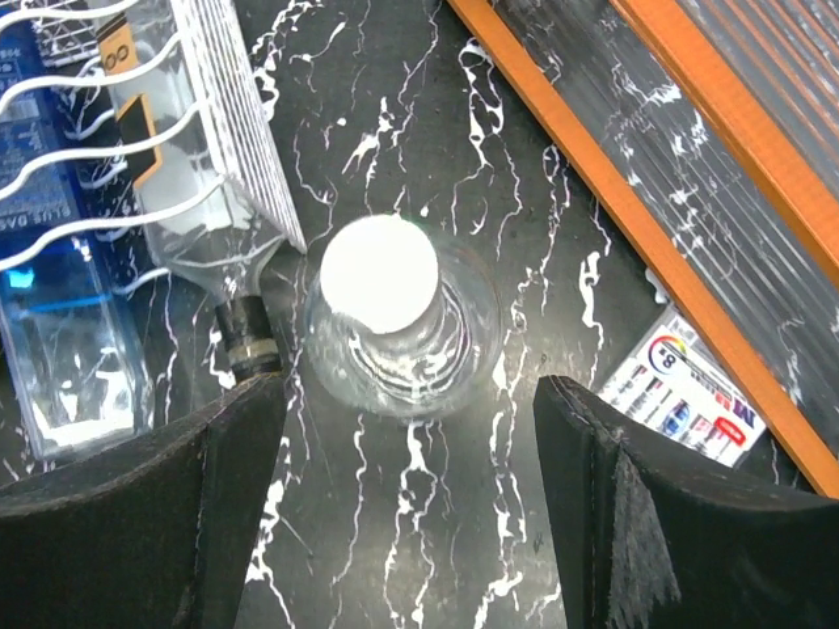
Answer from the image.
Where does the blue bottle @ (66,330) sit laterally compared with the fingertips (inches)? No need to be exact. 8 inches to the left
How far is the rack @ (205,39) from the end of the gripper fingers (inches)? No need to be exact. approx. 9 inches
How far does the hand need to go straight ahead to be even with the blue bottle @ (66,330) (inches)? No need to be exact. approx. 5 inches
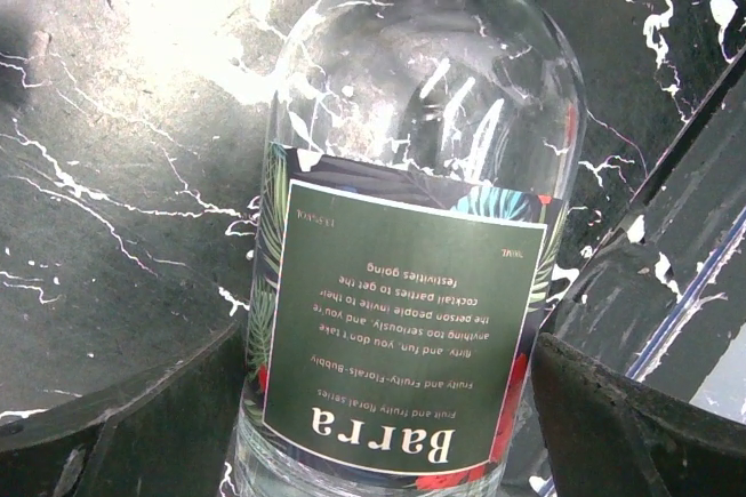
How far is the bottle @ (427,122) from the end of the gripper fingers (inches)? No need to be exact. approx. 3 inches
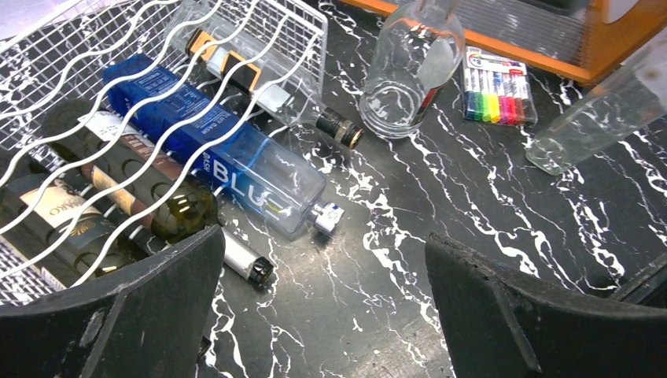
How far is the wine bottle @ (290,100) from the end of the gripper fingers (inches)? No need to be exact. approx. 11 inches
